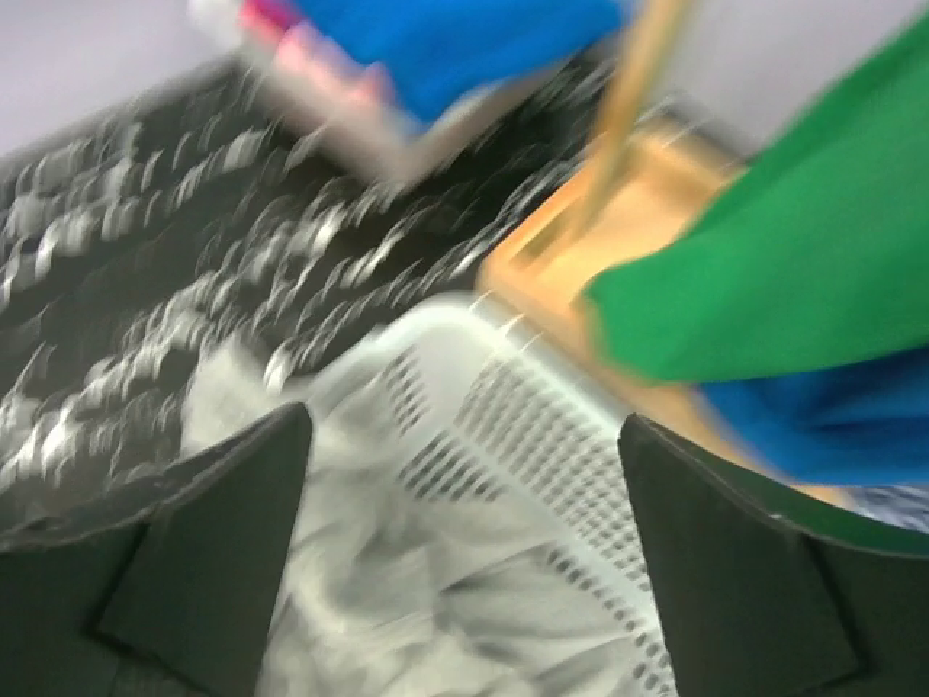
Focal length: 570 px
(1) From the wrist camera, does the blue towel at column 443, row 50 show up left or right of the gripper?
Solution: Should be left.
(2) How far back from the lens is the blue towel at column 443, row 50? Give it in cm.
Solution: Looks like 42 cm.
